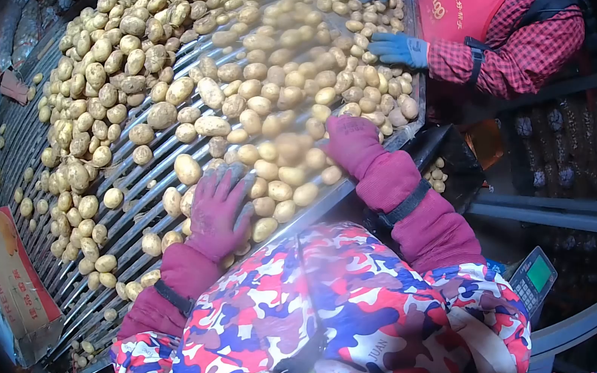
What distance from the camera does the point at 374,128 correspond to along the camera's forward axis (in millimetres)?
376

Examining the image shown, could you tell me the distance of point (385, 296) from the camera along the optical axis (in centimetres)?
15.5

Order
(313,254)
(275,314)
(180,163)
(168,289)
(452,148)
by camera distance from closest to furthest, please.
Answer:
1. (275,314)
2. (313,254)
3. (168,289)
4. (180,163)
5. (452,148)

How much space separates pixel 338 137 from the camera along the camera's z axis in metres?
0.386

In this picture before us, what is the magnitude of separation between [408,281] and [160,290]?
0.351 meters

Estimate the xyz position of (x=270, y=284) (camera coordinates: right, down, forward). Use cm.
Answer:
(-2.9, 10.1, 22.2)

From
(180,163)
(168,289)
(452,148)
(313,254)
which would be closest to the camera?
(313,254)

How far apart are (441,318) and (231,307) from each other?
7.41 inches

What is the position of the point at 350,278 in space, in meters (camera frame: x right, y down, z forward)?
(0.043, 0.078, 0.182)

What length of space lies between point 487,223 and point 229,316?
1263 millimetres

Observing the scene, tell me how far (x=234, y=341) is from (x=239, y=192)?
250 mm

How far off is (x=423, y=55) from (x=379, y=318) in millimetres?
560

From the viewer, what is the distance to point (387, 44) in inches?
18.11

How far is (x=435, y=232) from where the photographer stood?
0.299 m

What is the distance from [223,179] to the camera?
373 millimetres

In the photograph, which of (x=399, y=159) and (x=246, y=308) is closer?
(x=246, y=308)

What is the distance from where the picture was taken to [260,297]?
0.205 meters

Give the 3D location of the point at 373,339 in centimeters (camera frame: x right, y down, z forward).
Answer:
(4.7, 9.9, 12.0)

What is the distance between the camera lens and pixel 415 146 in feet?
1.919

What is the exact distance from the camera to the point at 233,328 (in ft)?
0.550

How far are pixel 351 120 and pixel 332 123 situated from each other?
34mm

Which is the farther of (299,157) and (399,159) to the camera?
(299,157)

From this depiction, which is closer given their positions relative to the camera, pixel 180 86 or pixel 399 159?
pixel 399 159
